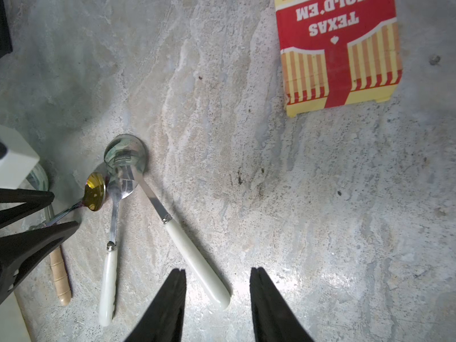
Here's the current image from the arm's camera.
Within 40 mm, is the end effector aimed at the spoon at <215, 290>? Reply YES or NO. NO.
need the TCP aimed at the storage box at <339, 37>, camera frame up or down? up
Where does the storage box at <339, 37> sit laterally compared with the fingertips, in millimeters? Use signs: + is right. 76
If the gripper moves 100 mm in the direction it points, is it still short of the storage box at <339, 37>, or not? Reply YES or NO. NO.
What's the approach-axis offset to the spoon at <215, 290> from the fingertips, in millimeters? 37
